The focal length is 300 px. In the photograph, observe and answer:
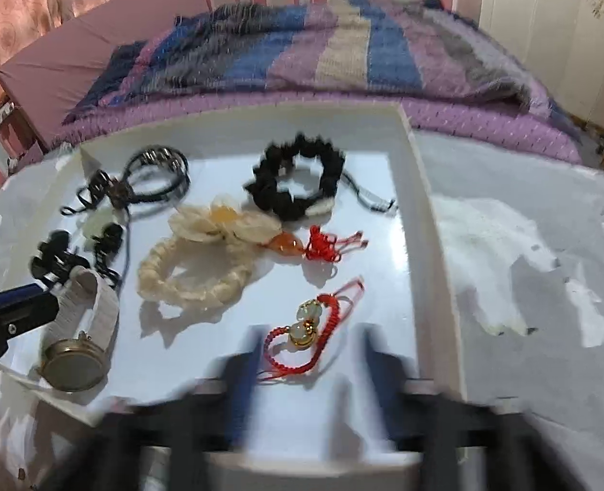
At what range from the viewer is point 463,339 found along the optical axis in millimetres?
141

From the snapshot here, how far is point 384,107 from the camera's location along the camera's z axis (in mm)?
210

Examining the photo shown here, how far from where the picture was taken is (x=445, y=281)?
0.428 ft

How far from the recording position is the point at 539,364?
122 millimetres

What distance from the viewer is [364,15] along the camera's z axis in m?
1.270

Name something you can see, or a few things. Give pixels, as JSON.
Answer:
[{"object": "red bracelet", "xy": [306, 337]}]

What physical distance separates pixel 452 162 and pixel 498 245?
3.35 inches

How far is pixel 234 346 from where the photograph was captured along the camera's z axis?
15.3 cm

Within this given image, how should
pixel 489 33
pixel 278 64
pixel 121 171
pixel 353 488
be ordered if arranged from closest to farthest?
pixel 353 488 → pixel 121 171 → pixel 278 64 → pixel 489 33

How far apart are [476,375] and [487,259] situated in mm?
75

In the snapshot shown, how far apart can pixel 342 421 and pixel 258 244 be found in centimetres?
11.3

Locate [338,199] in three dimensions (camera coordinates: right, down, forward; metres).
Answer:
(0.025, -0.032, 0.204)

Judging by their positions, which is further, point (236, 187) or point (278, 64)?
point (278, 64)

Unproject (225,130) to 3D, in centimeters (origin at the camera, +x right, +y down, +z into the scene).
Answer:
(-6.6, -9.8, 23.5)

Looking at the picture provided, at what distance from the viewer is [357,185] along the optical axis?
0.684 feet

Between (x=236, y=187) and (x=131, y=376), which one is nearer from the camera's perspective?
(x=131, y=376)

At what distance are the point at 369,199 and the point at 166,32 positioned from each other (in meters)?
1.683

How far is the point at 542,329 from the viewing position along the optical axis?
0.132 m
